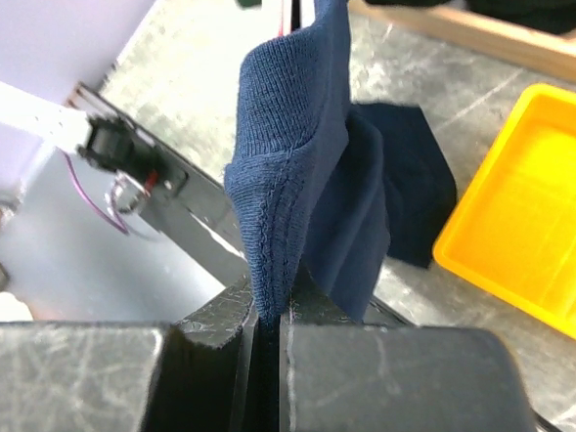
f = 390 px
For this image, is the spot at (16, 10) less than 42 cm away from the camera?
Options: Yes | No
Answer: No
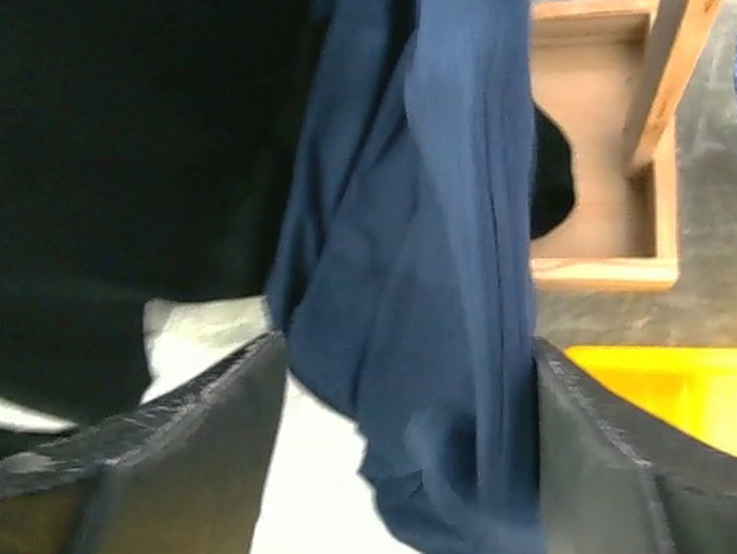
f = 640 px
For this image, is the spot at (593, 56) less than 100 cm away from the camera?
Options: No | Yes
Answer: Yes
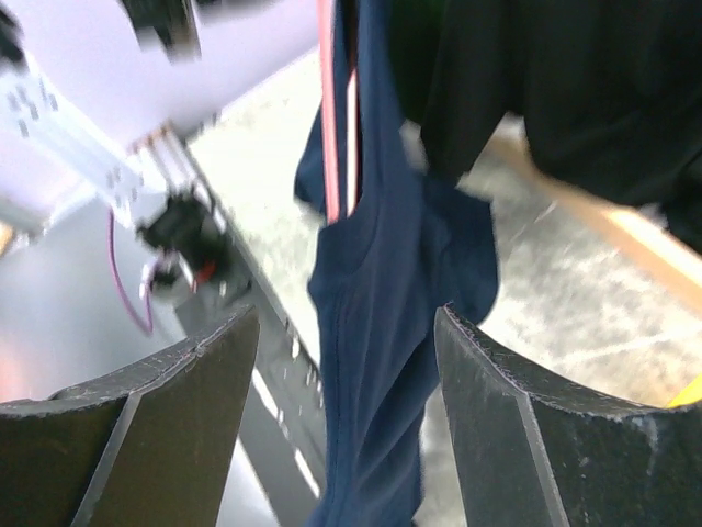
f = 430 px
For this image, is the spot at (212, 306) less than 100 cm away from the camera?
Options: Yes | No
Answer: Yes
